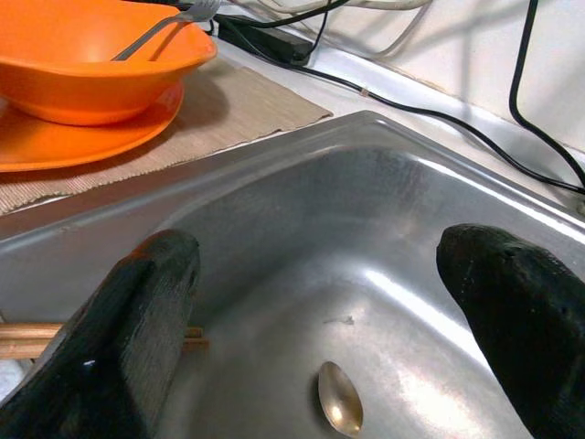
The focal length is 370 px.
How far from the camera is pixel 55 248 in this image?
17.9 centimetres

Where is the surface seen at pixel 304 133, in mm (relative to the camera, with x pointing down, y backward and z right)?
(-80, -360, 10)

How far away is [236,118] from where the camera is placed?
347 millimetres

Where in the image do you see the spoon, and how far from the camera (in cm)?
[340, 400], 33.8 cm

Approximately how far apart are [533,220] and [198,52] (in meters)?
0.34

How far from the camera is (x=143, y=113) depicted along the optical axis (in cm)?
28.1

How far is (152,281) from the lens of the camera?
0.07 meters

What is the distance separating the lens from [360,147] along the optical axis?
0.38 meters

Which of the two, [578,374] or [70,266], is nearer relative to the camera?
[578,374]

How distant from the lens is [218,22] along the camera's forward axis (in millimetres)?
549

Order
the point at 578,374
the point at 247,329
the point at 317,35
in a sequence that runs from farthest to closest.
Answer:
1. the point at 317,35
2. the point at 247,329
3. the point at 578,374

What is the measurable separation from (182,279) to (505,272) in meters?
0.07

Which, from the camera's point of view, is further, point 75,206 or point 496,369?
point 75,206

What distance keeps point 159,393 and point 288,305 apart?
0.35 m

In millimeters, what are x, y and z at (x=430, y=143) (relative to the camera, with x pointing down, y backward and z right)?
(-81, -411, 154)

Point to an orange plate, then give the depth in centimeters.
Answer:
(63, 138), 23.8 centimeters

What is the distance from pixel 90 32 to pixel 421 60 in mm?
374

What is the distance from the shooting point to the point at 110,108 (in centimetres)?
23.5

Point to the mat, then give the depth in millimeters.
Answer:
(229,110), 358 millimeters

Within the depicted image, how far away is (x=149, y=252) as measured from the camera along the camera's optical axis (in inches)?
3.10
